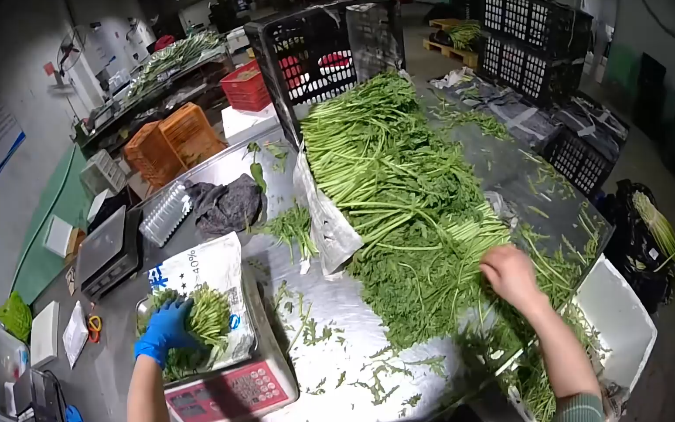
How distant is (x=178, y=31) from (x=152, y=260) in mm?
11264

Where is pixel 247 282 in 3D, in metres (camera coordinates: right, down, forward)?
(-0.204, 0.159, 0.565)

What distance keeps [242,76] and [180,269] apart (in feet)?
6.21

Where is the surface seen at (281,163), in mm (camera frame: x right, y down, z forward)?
(-188, -161, 886)

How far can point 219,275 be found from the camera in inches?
21.21

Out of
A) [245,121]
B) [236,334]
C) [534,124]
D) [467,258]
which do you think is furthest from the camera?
[245,121]

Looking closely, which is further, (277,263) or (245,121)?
(245,121)

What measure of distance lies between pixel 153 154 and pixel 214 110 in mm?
1181

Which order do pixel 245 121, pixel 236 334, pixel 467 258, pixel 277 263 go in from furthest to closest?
pixel 245 121
pixel 277 263
pixel 467 258
pixel 236 334

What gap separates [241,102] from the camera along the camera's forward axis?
6.779ft

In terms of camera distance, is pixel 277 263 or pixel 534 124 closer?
pixel 277 263

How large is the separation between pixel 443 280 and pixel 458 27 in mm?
4242

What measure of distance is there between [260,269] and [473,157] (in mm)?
719

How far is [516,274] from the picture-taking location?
325 mm

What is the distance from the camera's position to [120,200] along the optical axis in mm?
1907

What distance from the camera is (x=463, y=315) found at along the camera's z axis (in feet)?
1.62

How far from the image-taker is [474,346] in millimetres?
445

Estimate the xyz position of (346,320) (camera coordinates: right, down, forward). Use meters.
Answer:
(0.019, 0.235, 0.541)

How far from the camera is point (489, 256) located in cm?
37.1

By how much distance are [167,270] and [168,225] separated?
1.027ft

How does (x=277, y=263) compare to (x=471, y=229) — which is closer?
(x=471, y=229)

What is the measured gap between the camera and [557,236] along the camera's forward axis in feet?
1.79

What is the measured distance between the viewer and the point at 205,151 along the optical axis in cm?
251.6
